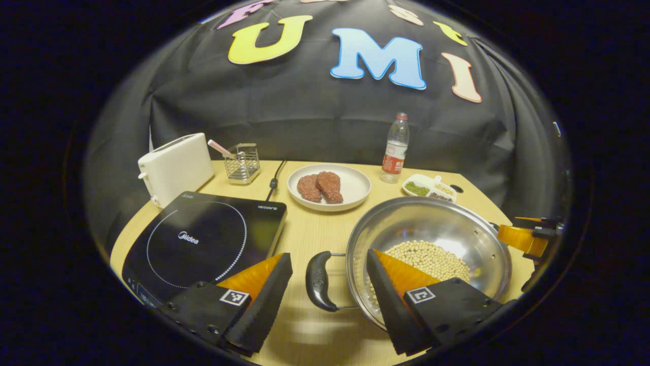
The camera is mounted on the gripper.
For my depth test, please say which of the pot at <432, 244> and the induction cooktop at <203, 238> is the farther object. the pot
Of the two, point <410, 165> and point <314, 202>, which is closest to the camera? point <314, 202>
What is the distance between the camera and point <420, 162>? 56.5 centimeters
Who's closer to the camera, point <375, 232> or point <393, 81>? point <375, 232>
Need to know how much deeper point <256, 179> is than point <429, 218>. 21.9 centimeters
